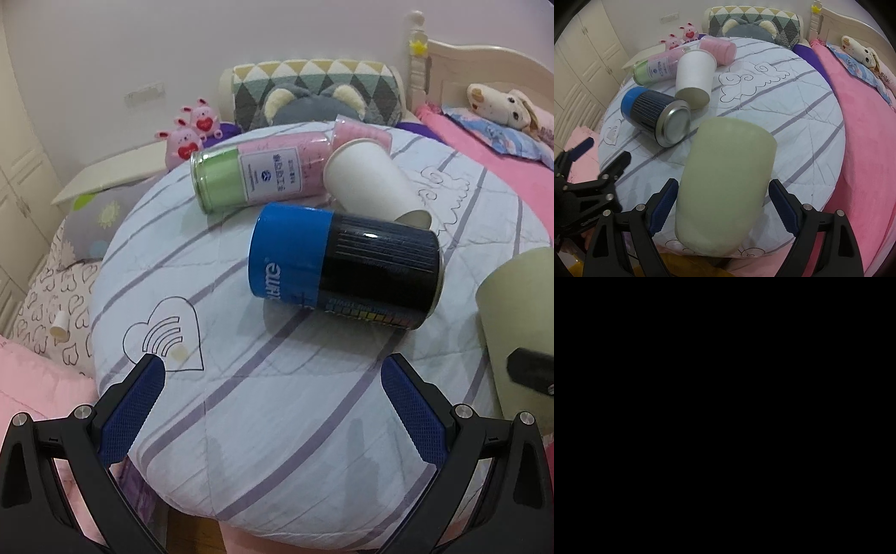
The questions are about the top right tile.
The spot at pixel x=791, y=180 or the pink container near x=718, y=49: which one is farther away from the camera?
the pink container near x=718, y=49
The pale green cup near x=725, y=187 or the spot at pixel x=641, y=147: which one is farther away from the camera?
the spot at pixel x=641, y=147
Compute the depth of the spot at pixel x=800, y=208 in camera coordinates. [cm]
It's roughly 6.8 cm from the lens.
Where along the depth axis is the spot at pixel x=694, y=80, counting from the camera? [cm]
15.9 cm from the camera.
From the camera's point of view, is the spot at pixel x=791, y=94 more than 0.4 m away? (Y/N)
N
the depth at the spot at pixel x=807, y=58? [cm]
The depth is 48.5 cm.
